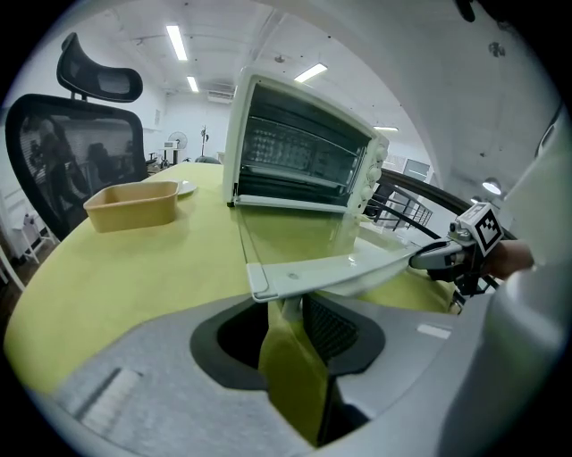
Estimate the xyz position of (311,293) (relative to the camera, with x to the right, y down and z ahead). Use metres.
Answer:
(0.021, 0.055, 0.100)

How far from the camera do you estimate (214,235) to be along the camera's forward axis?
0.187m

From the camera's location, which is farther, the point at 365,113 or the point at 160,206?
the point at 365,113

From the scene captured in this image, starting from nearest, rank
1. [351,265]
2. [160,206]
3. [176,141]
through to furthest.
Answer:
[351,265] → [160,206] → [176,141]

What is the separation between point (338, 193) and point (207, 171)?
59.5 cm

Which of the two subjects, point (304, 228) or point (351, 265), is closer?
point (351, 265)

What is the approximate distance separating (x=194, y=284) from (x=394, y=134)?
639.5cm

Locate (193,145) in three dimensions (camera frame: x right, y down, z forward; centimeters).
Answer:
(-343.1, -298.9, 405.0)

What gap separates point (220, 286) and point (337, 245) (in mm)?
204

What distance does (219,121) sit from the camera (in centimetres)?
411.5

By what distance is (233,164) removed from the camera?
216mm

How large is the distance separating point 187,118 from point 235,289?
6318mm

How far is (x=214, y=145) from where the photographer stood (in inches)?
174.76

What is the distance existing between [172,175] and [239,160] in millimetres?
428

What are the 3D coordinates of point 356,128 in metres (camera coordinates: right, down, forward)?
(0.176, -0.240, 0.266)

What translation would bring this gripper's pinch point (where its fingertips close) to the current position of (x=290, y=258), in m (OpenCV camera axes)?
(0.001, -0.007, 0.074)

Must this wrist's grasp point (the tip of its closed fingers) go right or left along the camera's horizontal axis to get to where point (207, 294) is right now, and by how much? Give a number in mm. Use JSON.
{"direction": "left", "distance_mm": 80}

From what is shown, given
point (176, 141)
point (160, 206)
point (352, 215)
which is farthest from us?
point (176, 141)

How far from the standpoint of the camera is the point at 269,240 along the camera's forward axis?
0.210m

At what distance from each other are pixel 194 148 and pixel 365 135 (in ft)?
19.363

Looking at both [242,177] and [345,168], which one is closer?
[242,177]

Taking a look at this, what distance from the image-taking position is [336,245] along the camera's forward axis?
243 mm

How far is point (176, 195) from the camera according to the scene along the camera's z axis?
0.608ft

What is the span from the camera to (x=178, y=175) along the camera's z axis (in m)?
0.442

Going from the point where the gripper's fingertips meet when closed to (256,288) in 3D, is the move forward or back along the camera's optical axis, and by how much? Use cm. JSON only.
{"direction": "back", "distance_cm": 2.0}

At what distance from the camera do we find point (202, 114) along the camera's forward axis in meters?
3.701

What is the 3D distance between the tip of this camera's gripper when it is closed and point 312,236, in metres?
0.155
